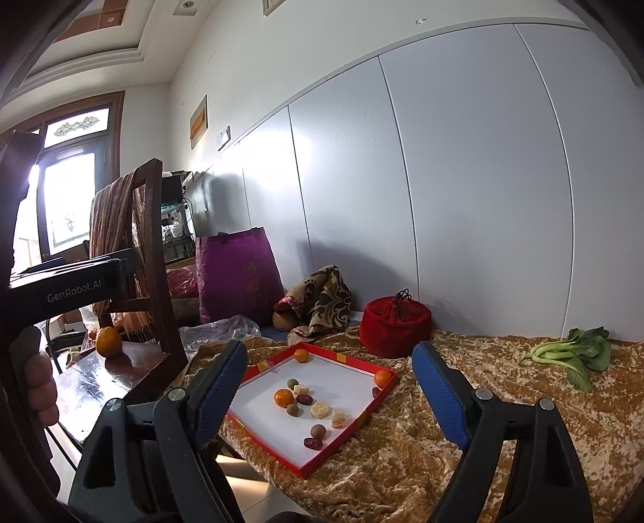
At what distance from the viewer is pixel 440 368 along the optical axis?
0.09 meters

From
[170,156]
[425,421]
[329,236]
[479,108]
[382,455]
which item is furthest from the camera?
[170,156]

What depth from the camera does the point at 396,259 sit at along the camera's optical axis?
24.75 inches

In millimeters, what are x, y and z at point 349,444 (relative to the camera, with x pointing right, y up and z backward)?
(32, -247, -303)

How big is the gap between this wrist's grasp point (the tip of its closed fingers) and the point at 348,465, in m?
0.26

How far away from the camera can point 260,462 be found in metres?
0.28

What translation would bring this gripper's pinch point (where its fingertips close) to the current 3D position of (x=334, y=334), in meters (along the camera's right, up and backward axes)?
(0.014, -0.111, -0.487)

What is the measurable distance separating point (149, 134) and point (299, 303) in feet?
8.73

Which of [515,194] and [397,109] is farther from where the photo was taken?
[397,109]

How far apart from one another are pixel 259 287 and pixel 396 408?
0.51m

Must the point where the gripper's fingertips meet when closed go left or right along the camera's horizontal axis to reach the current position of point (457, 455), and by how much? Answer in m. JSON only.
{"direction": "right", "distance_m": 0.174}

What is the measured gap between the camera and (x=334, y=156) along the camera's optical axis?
666 millimetres

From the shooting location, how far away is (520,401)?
277mm

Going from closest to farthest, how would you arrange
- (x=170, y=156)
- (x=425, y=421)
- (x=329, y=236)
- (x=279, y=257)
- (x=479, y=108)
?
(x=425, y=421) → (x=479, y=108) → (x=329, y=236) → (x=279, y=257) → (x=170, y=156)

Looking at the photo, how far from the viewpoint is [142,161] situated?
1.79 m

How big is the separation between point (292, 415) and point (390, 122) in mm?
672

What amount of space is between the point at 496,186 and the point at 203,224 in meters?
1.67

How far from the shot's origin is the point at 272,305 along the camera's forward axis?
0.75 meters

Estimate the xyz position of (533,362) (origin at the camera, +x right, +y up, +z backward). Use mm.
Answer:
(417, -175, -351)

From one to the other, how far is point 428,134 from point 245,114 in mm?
868

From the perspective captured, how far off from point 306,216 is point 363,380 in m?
0.56

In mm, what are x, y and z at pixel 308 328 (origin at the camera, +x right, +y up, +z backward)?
(-51, -139, -648)

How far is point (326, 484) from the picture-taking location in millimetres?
231

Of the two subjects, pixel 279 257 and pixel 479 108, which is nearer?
pixel 479 108

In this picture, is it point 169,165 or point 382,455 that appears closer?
point 382,455

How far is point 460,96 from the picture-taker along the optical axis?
37.8 cm

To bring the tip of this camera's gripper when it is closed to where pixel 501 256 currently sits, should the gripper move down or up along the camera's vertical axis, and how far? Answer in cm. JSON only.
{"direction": "up", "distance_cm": 7.9}
